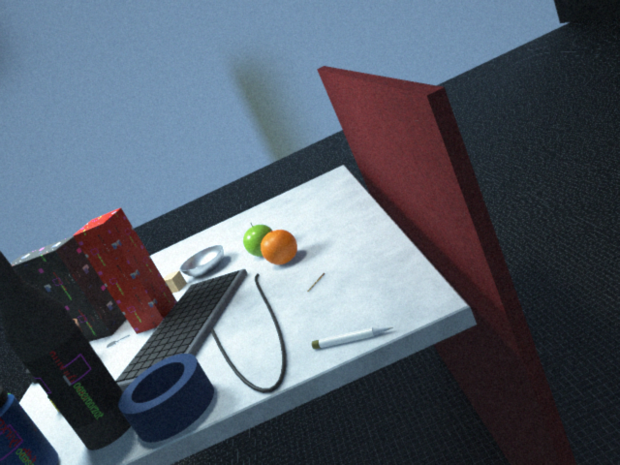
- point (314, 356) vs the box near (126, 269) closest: Point (314, 356).
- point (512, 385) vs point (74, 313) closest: Point (512, 385).
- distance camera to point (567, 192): 225.2 cm.
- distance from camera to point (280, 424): 170.5 cm.
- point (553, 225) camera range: 206.8 cm.
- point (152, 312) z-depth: 100.4 cm.
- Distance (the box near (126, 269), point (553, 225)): 165.1 cm.
